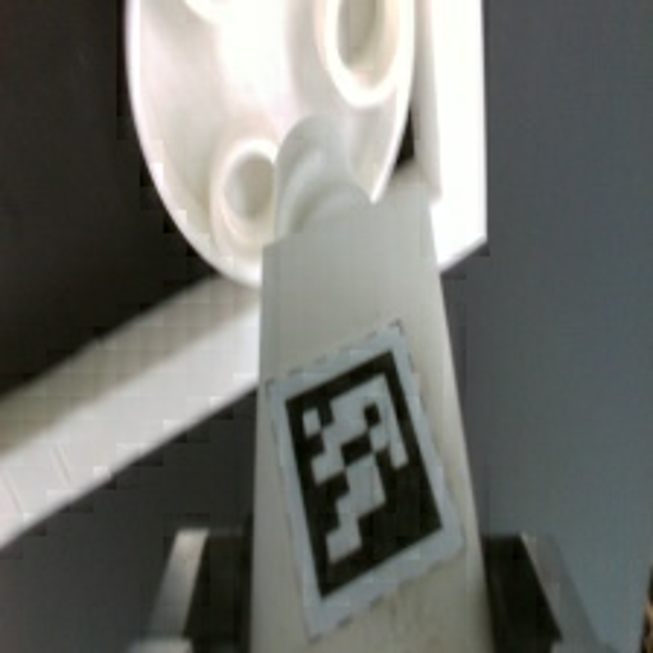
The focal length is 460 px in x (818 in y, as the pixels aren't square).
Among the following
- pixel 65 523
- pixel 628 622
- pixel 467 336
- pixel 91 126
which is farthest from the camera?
pixel 628 622

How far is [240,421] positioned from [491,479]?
0.166m

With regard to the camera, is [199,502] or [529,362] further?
[529,362]

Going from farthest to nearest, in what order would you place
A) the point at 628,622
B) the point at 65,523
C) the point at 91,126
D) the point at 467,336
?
the point at 628,622 > the point at 467,336 > the point at 65,523 > the point at 91,126

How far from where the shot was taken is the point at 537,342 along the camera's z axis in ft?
0.909

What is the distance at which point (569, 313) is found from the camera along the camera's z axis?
0.277m

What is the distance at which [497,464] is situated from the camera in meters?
0.298

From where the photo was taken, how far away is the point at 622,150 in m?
0.252

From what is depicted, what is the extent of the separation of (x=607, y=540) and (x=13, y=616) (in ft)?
1.292

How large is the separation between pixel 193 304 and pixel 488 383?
0.565ft

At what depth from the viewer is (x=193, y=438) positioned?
0.234 m

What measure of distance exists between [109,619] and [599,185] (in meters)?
0.300

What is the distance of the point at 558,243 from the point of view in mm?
259

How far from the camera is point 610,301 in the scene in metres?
0.282

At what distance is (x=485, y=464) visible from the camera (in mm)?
295

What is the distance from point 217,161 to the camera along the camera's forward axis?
185 mm

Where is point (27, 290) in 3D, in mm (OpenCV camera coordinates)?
(-127, -7, 194)

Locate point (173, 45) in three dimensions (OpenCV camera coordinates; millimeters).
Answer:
(-59, -58, 172)

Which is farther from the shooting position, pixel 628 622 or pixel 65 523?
pixel 628 622

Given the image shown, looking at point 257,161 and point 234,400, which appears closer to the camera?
point 257,161

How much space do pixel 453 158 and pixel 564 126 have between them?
84 millimetres

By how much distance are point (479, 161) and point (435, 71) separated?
3.2cm

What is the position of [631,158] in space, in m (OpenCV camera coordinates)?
(0.166, -0.051, 0.255)
